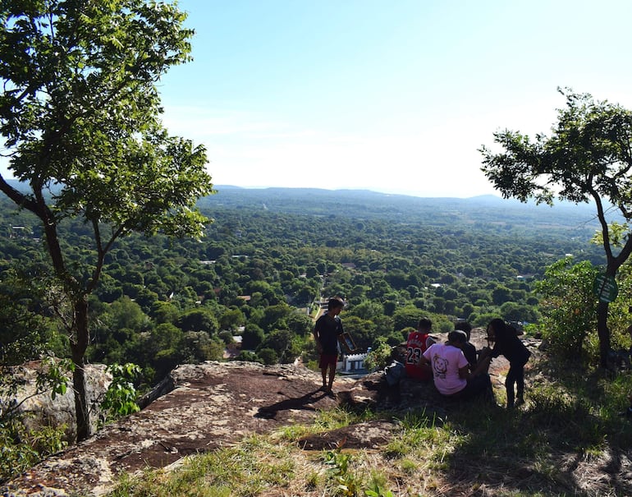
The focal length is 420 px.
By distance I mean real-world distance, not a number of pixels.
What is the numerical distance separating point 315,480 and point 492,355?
2860mm

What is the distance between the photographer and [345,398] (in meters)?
5.64

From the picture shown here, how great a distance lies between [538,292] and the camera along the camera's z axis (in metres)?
7.91

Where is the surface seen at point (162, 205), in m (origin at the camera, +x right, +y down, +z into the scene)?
(-1.76, -0.49, 4.77)

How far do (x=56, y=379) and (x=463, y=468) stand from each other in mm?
3746

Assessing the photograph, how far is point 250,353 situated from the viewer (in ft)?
107

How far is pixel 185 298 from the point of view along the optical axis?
161 ft

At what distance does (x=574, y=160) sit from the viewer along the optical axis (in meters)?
6.15

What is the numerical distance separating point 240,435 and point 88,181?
9.78ft

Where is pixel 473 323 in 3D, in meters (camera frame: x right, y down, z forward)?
(15.95, 7.58, 42.22)

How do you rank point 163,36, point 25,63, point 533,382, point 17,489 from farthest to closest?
point 533,382 > point 163,36 > point 25,63 > point 17,489

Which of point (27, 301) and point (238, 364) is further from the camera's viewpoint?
point (238, 364)

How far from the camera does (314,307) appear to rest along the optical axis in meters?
53.4

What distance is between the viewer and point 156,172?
468cm

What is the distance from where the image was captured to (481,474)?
3.34m

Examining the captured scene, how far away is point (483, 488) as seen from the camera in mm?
3148

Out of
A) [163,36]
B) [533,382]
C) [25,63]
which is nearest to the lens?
[25,63]

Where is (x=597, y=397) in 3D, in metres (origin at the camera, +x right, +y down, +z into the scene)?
(3.60, 1.90, 5.32)

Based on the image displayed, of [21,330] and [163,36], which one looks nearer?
[21,330]

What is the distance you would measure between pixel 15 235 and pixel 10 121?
3.58 metres

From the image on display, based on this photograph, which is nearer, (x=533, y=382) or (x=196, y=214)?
(x=196, y=214)

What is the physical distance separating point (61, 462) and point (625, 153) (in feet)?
25.6

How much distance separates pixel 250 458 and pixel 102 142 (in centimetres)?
348
